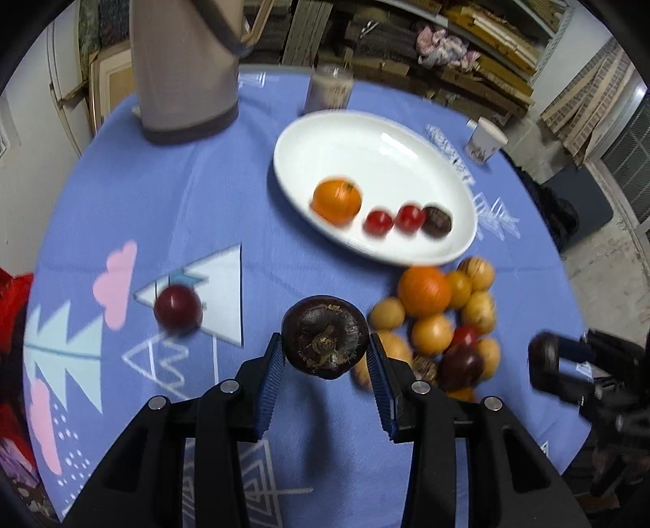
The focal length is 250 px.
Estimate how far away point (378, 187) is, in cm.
29.3
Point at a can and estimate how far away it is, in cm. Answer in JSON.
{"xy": [329, 87], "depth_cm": 27.6}
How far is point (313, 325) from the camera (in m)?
0.111
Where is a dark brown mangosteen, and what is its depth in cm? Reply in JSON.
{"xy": [326, 337], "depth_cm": 11.0}
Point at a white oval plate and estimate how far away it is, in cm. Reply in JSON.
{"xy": [391, 133], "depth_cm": 33.2}
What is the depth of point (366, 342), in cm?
11.4
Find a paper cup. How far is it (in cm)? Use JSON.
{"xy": [483, 140], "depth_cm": 37.0}
